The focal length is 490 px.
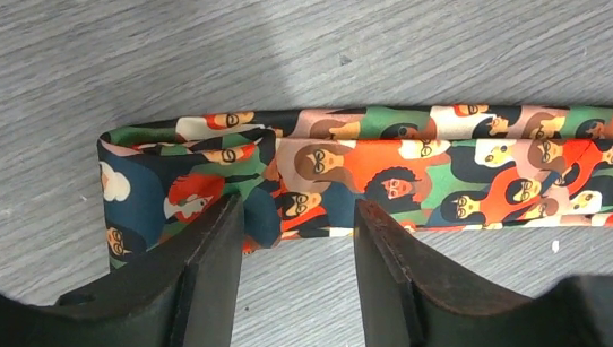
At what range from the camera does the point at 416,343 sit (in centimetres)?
6.9

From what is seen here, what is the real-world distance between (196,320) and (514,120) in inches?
5.69

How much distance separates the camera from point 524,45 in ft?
0.605

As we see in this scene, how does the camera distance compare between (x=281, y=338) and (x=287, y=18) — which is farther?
(x=281, y=338)

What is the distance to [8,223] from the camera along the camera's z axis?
5.81 inches

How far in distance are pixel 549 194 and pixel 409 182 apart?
0.207 ft

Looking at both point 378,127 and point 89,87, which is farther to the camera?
point 378,127

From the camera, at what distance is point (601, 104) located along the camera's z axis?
0.204 metres

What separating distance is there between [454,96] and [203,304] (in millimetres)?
128

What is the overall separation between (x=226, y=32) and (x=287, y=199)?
0.188ft

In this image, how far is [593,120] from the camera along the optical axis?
19.4cm

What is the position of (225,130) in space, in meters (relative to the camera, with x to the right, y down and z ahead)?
(-0.026, -0.014, 0.155)

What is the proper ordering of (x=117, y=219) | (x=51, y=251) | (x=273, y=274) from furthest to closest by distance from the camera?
(x=273, y=274) → (x=51, y=251) → (x=117, y=219)

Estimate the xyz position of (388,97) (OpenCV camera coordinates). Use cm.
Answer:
(2.9, -2.7, 17.4)

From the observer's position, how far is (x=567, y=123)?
7.53 inches

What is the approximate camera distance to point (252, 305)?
181mm

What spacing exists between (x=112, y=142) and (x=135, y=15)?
0.039 metres

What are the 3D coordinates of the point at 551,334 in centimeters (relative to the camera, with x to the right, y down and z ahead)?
(1.9, 1.2, 3.9)

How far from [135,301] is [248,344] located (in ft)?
0.398

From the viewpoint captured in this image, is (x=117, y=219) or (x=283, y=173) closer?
(x=117, y=219)

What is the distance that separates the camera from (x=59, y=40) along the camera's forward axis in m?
0.137

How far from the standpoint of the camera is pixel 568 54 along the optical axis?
192 millimetres

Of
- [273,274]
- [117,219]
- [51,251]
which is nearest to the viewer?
[117,219]
